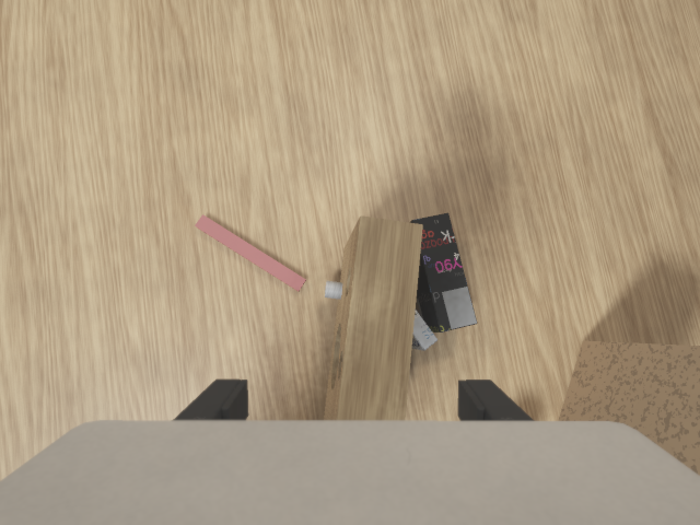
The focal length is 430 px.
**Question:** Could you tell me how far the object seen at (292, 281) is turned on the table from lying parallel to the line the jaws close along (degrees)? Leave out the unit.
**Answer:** 32

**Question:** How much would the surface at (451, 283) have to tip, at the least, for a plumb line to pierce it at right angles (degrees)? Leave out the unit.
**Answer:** 0

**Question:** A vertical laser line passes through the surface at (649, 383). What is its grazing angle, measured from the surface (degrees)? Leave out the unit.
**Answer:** 0

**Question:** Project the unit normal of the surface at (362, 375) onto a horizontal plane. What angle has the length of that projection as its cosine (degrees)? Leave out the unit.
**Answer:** 90

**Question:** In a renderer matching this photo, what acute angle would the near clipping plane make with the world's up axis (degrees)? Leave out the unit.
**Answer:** 79

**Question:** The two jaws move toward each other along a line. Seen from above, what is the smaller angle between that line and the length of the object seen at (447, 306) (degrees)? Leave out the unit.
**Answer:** 77

